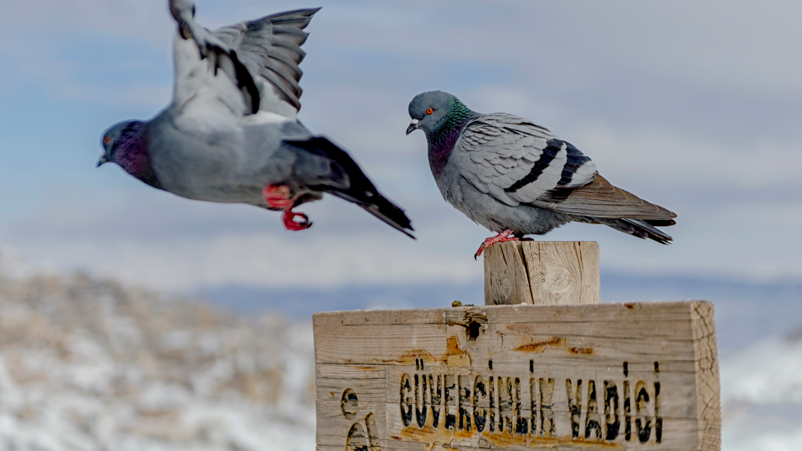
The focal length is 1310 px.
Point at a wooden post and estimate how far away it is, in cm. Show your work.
Location: (543, 273)
Opposite edges: (485, 273), (599, 272)
Span in the image = sqrt((599 - 485)**2 + (273 - 272)**2) = 114 px
Real span ~ 11.0 cm
Distance = focal length * real span / span in the image = 1310 * 11.0 / 114 = 126.4 cm
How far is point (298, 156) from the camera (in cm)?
114.7
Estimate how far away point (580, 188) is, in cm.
126.2
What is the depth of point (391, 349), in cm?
128.9
